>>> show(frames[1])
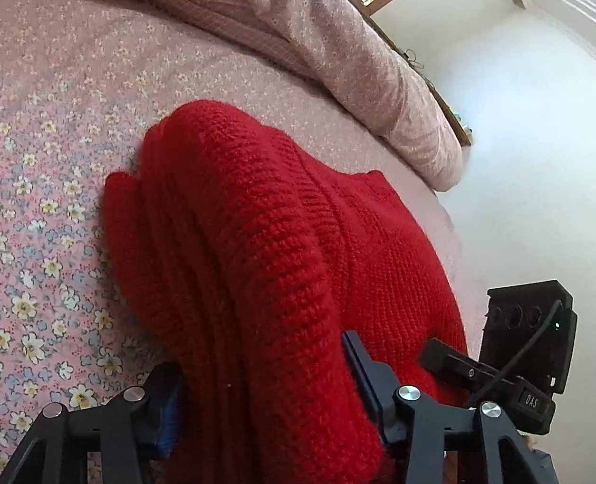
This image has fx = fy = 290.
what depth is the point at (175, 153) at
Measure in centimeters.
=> The depth is 9.4 centimeters.
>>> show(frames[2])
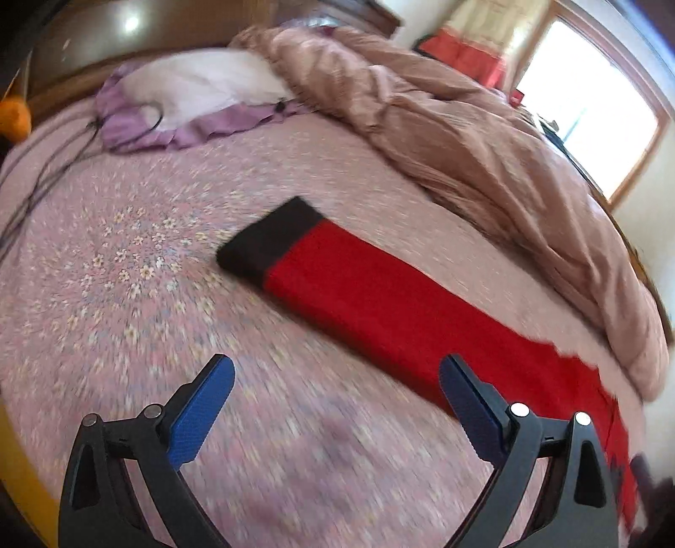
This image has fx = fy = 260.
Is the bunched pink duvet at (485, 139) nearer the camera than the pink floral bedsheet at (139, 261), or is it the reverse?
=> That would be the pink floral bedsheet.
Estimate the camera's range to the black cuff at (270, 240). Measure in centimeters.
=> I'd say 18.0 centimeters.
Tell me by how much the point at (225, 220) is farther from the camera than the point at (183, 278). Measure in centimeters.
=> Just about 4.3 centimeters.
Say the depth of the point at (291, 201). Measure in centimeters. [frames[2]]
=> The point at (291, 201) sits about 21.7 centimeters away.
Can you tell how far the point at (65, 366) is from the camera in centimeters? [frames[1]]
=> I'd say 8.1 centimeters.
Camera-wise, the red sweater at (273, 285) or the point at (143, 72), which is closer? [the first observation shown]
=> The nearer one is the red sweater at (273, 285).
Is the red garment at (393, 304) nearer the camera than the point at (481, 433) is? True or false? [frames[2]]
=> false
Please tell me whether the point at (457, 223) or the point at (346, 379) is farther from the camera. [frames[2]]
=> The farther one is the point at (457, 223).
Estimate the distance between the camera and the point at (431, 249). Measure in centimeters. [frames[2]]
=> The camera is 26.9 centimeters from the point at (431, 249).
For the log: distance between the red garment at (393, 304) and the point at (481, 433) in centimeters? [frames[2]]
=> 12.8 centimeters
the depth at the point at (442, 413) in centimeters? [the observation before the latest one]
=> Approximately 6.4 centimeters.
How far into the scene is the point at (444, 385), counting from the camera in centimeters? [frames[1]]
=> Roughly 14.7 centimeters from the viewpoint.
